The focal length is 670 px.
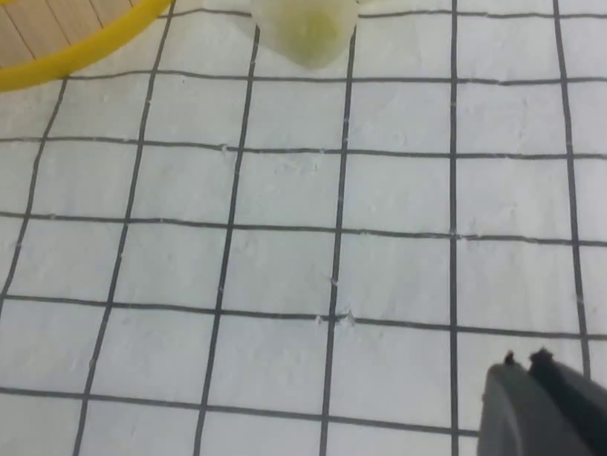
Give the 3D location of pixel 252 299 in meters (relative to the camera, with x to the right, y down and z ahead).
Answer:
(-0.021, 0.030, 0.280)

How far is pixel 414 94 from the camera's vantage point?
0.319 metres

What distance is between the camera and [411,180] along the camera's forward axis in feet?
0.981

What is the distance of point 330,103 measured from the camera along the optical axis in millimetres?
320

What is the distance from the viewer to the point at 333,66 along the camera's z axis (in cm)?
32.9

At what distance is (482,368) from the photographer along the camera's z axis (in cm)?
26.1

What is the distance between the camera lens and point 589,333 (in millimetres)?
264

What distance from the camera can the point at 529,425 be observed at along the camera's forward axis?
0.091 meters

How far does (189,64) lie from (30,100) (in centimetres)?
8.3

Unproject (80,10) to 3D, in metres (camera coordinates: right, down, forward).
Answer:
(-0.105, -0.102, 0.316)

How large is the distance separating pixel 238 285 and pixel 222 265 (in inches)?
0.45

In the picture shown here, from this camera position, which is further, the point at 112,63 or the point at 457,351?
the point at 112,63

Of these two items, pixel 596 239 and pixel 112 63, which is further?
pixel 112 63

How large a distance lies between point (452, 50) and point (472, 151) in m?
0.056

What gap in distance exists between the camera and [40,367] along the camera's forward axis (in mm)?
273

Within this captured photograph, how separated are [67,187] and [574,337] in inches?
8.91

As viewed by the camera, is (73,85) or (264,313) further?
(73,85)
